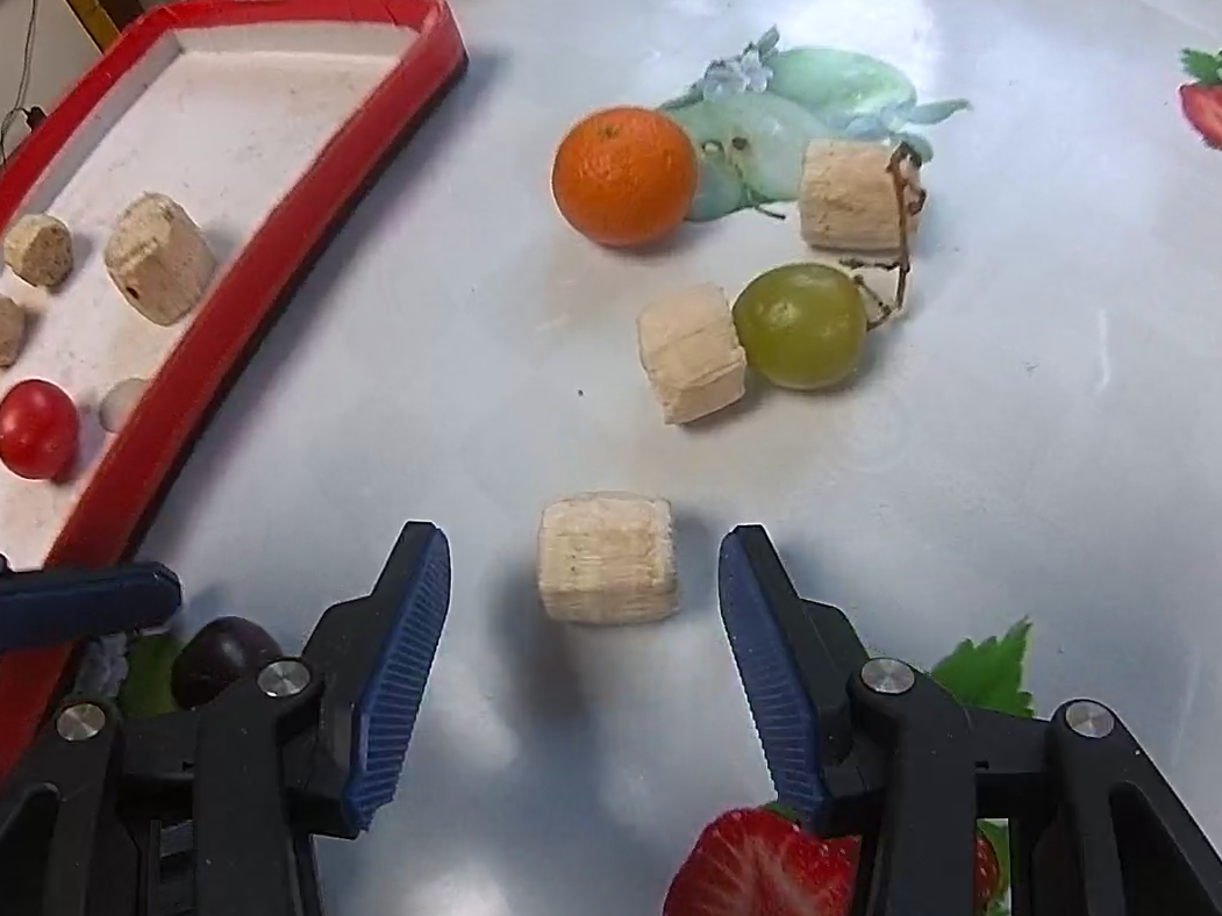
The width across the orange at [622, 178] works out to 4 centimetres.
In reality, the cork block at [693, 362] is 2 centimetres wide.
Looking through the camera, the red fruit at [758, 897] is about 10 centimetres away.
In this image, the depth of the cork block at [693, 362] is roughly 14 centimetres.
